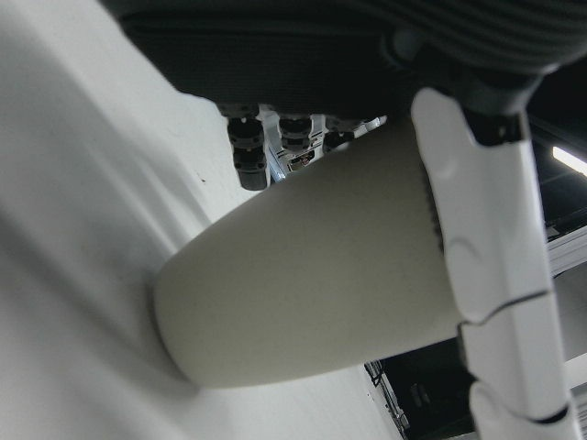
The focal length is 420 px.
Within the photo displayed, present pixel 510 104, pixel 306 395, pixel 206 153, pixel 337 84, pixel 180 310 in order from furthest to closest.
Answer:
pixel 206 153
pixel 306 395
pixel 180 310
pixel 337 84
pixel 510 104

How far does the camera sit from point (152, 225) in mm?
192

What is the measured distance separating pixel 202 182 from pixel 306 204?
0.686 ft

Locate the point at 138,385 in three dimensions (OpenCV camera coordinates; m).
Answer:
(-0.048, 0.051, 0.129)

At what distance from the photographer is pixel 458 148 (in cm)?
7.4

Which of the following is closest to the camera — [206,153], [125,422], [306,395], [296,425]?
[125,422]

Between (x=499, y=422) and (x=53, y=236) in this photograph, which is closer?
(x=499, y=422)

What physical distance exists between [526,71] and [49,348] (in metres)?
0.12

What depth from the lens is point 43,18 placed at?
0.18 m

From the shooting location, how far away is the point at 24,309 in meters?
0.10

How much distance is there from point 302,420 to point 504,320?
0.24 metres

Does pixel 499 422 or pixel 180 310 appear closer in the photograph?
pixel 499 422

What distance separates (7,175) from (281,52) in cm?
8.5

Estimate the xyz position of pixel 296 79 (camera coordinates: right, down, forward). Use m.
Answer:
(0.000, -0.029, 0.090)

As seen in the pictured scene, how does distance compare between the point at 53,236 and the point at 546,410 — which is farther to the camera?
the point at 53,236

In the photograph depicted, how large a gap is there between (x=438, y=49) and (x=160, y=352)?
131mm

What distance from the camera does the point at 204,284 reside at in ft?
0.43

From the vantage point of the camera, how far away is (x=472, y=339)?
0.278ft

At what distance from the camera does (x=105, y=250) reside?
0.14 m

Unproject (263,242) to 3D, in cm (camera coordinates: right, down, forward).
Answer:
(-0.9, 0.7, 11.9)

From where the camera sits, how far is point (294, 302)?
11.5cm

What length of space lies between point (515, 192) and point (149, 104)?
0.815 ft

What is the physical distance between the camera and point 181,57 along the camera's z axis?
8.5 centimetres
